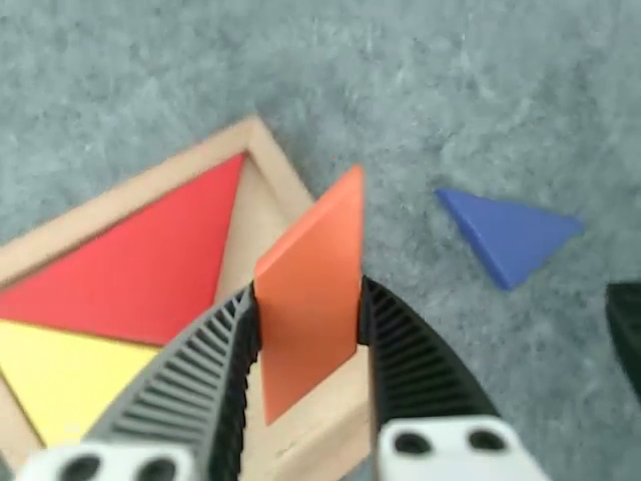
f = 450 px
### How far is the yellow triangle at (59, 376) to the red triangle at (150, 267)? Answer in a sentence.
I get 0.041 metres.

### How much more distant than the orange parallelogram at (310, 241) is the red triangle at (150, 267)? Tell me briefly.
Around 0.031 metres, I think.

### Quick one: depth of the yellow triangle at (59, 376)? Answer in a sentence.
That's 0.138 metres.

